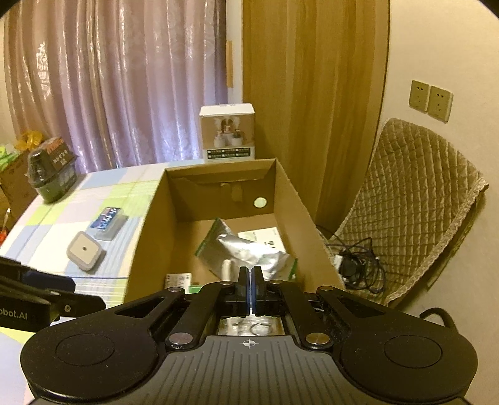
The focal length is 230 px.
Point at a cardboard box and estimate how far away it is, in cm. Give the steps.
Position in the image: (227, 125)
Endpoints: (201, 134), (254, 131)
Span in the image = sqrt((254 - 201)^2 + (134 - 131)^2) = 53 px
Real span: about 12.7 cm
Depth = focal length * real span / span in the image = 230 * 12.7 / 53 = 55.1 cm
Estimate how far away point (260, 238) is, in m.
0.40
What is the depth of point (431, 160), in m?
0.45
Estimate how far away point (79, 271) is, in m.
0.36
